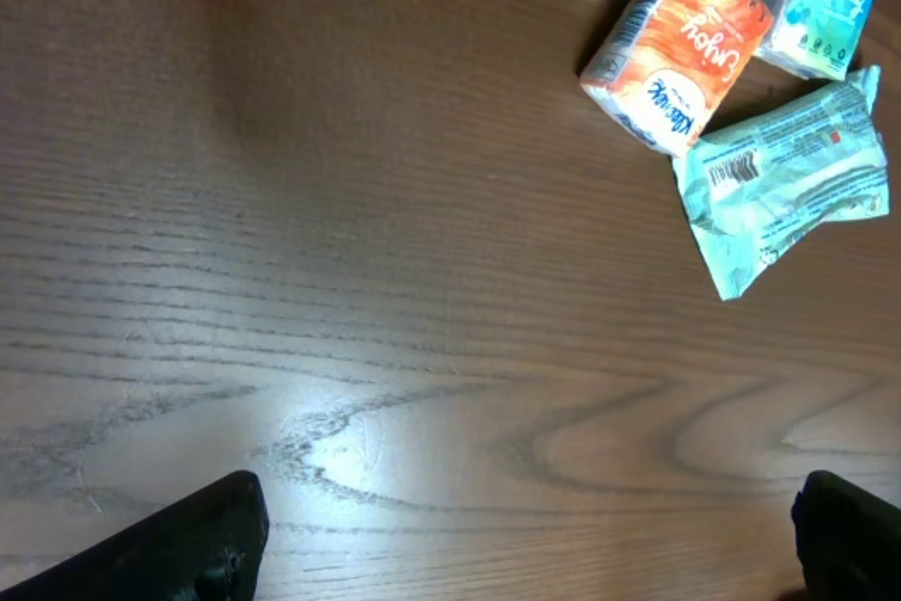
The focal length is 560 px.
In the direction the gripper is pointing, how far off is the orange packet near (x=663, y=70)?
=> Roughly 16.7cm.
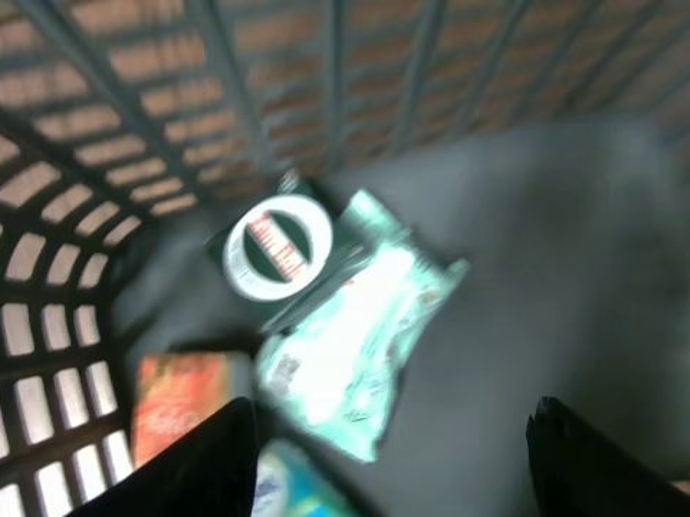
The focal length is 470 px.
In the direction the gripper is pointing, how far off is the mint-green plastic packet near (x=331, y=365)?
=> Roughly 12.3cm.
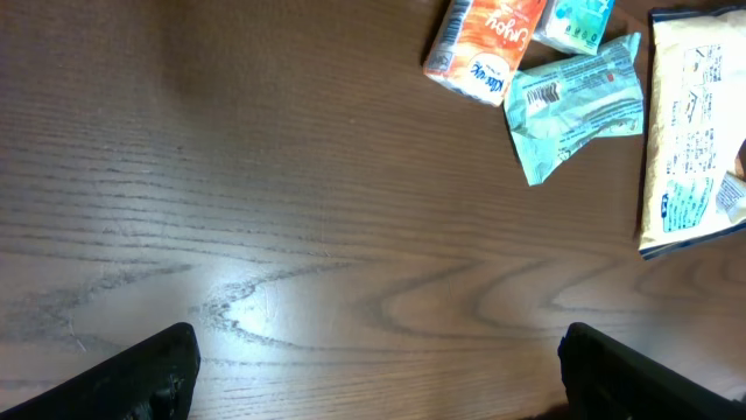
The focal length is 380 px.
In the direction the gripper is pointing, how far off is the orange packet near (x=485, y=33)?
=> Roughly 17.1cm.
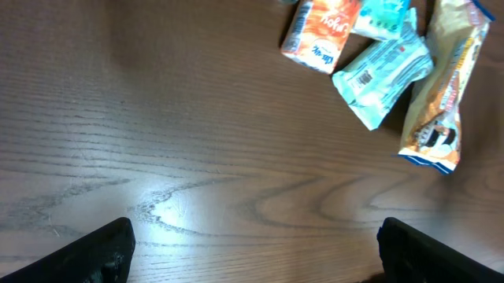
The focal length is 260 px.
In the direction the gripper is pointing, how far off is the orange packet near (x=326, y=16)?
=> Roughly 18.3cm.
